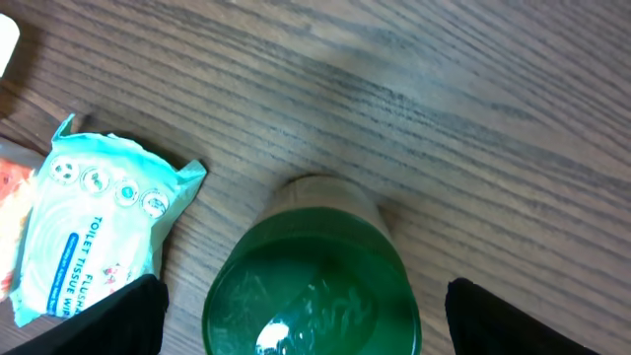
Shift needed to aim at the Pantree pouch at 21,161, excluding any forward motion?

14.7 cm to the left, 1.2 cm up

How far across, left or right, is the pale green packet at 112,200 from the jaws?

9.7 cm to the left

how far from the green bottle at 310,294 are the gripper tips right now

0.6 cm

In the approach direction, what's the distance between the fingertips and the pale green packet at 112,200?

6.3 cm

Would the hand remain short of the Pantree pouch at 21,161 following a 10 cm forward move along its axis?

no

